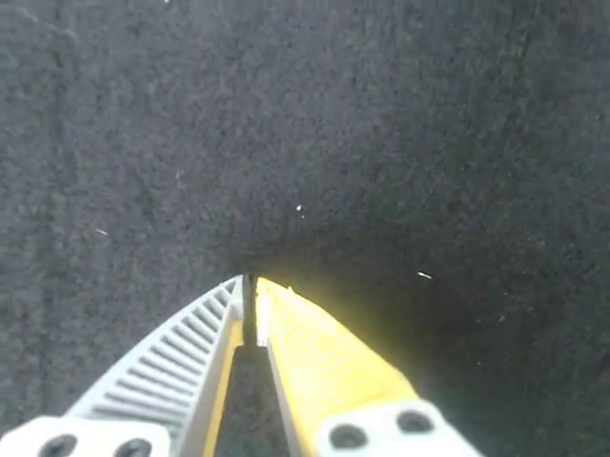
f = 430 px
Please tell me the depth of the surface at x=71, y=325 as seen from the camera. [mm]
131

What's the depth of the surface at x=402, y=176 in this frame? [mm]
124

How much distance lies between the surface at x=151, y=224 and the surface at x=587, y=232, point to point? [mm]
128

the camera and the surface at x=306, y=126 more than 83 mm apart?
Yep

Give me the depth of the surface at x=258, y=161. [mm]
124

